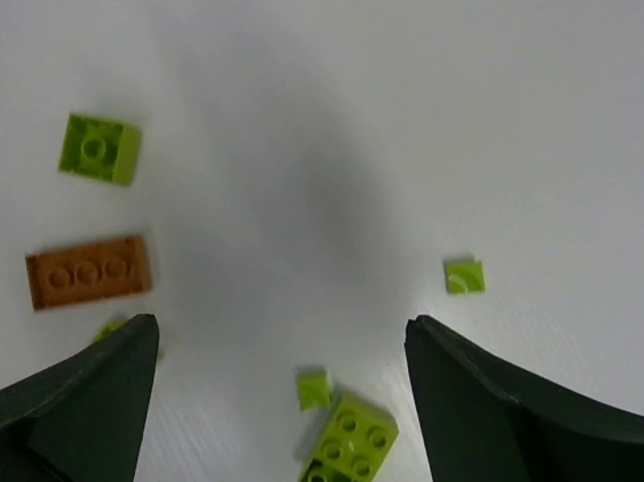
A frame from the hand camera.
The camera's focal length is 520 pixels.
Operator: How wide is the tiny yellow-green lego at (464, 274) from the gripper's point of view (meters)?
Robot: About 0.018 meters.
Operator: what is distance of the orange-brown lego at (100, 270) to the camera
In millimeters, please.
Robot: About 278 millimeters.
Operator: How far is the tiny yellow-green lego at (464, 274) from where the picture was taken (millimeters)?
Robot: About 257 millimeters.
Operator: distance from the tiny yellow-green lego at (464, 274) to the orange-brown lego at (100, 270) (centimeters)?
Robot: About 18.9 centimeters.
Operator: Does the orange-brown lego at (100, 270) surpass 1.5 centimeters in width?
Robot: Yes.
